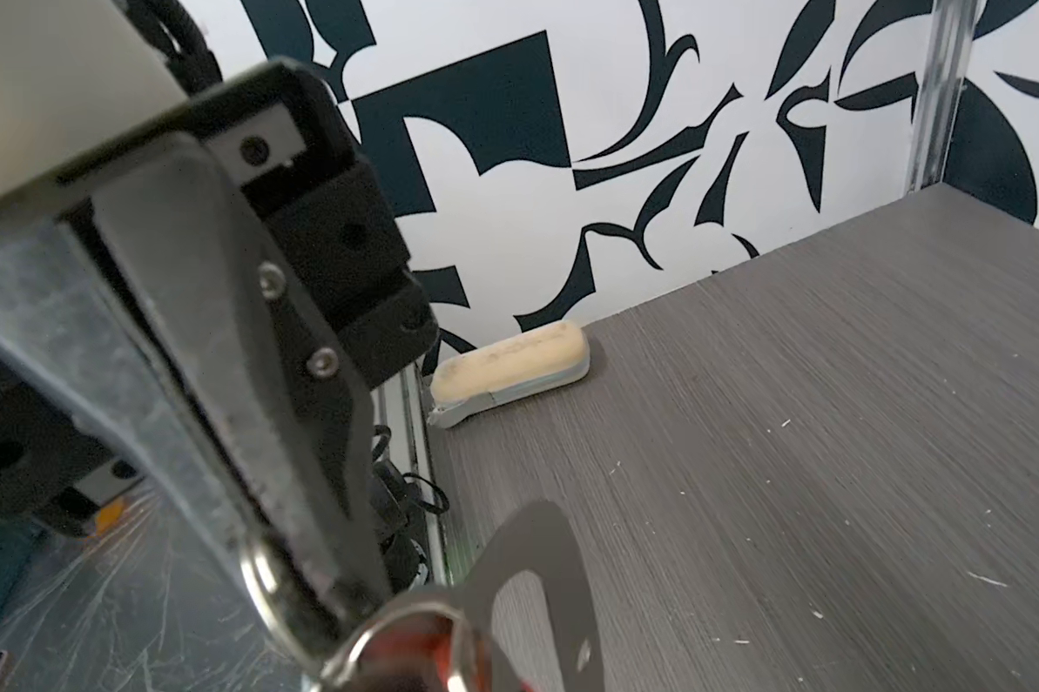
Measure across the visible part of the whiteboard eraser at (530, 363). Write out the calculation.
Actual span ≈ 18.1 cm
Endpoints: (431, 400), (588, 342)
Span in pixels = √((588 − 431)² + (400 − 342)²) = 167 px
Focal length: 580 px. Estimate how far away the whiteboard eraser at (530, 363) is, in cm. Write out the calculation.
Distance = focal length × actual span ÷ span in pixels = 580 × 18.1 ÷ 167 = 62.9 cm
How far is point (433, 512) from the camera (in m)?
0.562
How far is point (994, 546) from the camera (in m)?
0.422
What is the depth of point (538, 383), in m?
0.638
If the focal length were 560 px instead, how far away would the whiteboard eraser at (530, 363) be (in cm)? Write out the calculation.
Distance = focal length × actual span ÷ span in pixels = 560 × 18.1 ÷ 167 = 60.7 cm
